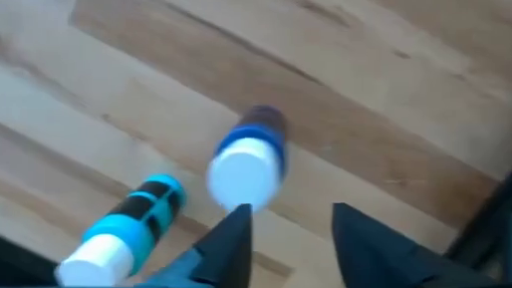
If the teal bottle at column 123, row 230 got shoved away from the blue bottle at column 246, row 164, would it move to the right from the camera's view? no
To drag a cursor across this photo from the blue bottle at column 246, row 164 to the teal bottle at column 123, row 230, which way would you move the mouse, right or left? left
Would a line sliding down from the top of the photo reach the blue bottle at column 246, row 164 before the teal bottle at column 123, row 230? yes
